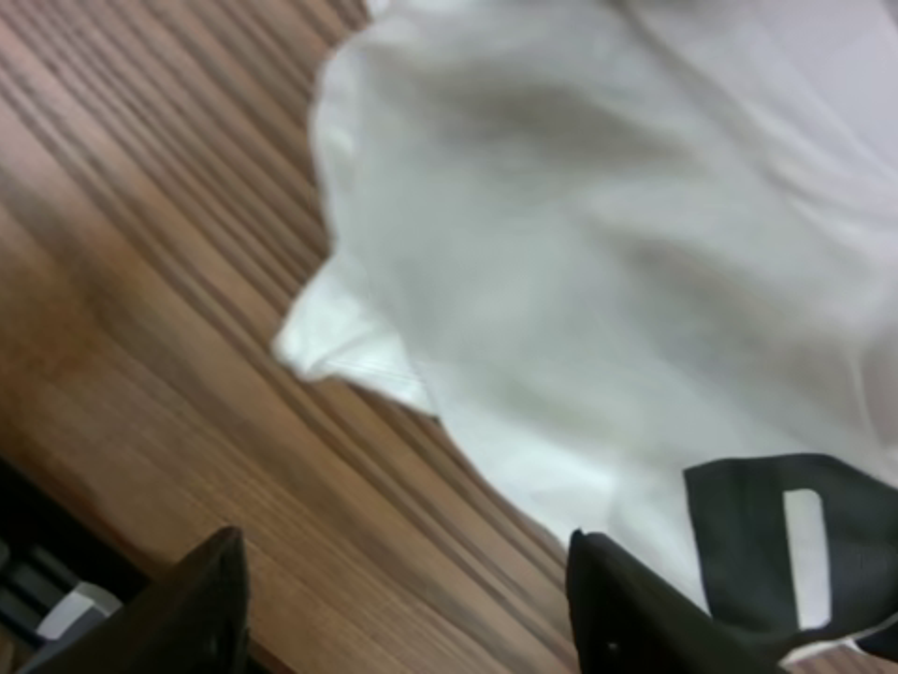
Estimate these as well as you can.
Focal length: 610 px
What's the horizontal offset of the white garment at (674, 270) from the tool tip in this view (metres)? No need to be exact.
right: 0.07 metres

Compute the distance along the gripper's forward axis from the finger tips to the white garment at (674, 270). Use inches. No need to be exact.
around 4 inches

